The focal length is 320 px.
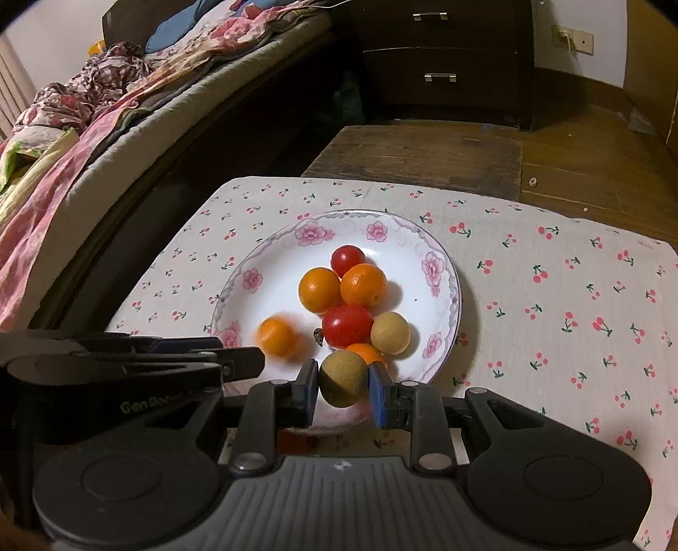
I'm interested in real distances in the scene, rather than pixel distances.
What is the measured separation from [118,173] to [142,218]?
77 millimetres

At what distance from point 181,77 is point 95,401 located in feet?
1.807

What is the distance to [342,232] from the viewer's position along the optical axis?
0.275m

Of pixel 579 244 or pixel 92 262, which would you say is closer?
pixel 579 244

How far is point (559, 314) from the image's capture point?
197mm

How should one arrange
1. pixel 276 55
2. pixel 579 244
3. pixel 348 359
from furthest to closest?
pixel 276 55, pixel 579 244, pixel 348 359

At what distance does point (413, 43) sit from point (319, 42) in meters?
0.263

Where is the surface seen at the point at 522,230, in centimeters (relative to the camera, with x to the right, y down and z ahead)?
(15.7, -5.5, 23.8)

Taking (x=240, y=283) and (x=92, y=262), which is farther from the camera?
(x=92, y=262)

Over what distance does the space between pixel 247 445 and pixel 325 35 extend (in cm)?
96.2

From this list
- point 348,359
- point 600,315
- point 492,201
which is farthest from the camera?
point 492,201

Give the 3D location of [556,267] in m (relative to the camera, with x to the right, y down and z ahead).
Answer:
(0.177, -0.023, 0.216)

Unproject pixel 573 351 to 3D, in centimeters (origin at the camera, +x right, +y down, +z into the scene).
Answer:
(16.5, 4.0, 17.8)

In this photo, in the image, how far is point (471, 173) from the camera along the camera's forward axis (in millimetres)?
323

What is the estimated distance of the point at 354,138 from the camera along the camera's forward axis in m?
0.428

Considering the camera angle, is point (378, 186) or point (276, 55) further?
point (276, 55)

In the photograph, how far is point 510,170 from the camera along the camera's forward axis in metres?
0.312

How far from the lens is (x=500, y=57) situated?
1.948 feet

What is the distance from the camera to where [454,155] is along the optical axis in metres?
0.349

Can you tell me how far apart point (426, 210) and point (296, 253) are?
0.411 ft

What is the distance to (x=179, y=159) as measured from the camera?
40.9 centimetres

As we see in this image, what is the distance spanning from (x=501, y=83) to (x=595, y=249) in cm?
75.6

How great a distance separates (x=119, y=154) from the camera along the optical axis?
315 mm
